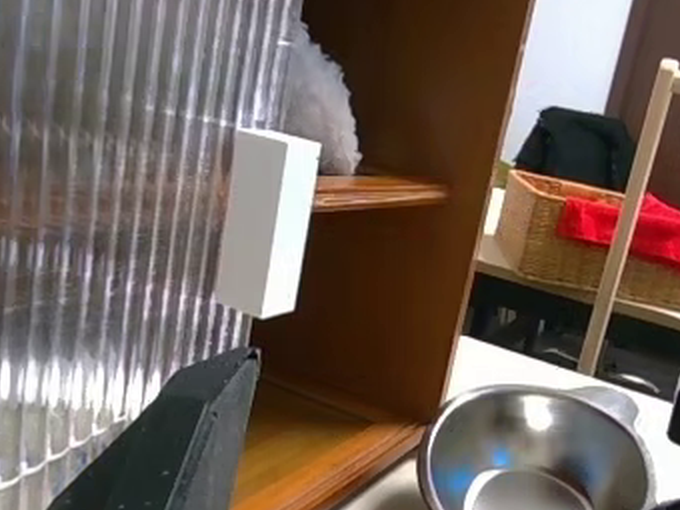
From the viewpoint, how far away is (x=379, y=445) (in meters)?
0.468

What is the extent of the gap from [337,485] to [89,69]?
27.3 centimetres

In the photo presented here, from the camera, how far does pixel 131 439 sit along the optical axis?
83mm

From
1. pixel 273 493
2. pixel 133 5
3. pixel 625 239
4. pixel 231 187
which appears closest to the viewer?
pixel 133 5

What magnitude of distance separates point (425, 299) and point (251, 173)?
25.1 centimetres

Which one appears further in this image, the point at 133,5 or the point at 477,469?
the point at 477,469

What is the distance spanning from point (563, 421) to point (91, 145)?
33.6 centimetres

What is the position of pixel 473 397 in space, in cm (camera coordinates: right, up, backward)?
(7.9, -8.4, -45.7)

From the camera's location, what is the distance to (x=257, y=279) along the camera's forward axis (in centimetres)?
27.0

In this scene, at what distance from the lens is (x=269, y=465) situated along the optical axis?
42.8 cm

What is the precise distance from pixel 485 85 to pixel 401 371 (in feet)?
0.617

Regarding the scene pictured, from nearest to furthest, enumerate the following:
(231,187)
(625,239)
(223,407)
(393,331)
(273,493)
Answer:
(223,407) < (231,187) < (273,493) < (393,331) < (625,239)

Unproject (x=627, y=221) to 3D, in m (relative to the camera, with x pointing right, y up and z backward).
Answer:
(0.373, 0.045, -0.999)

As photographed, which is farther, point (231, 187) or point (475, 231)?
point (475, 231)

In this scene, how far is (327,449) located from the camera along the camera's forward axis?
0.455 m

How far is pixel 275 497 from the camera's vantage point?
39.1 cm

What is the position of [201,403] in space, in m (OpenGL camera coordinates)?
(-0.015, -0.017, -0.089)

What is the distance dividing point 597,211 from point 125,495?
109.0 cm

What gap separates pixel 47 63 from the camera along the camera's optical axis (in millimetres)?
204

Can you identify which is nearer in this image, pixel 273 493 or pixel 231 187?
pixel 231 187

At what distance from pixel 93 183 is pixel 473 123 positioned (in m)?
0.284

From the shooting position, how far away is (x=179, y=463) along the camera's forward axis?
0.079 meters

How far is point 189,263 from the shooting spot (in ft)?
0.871
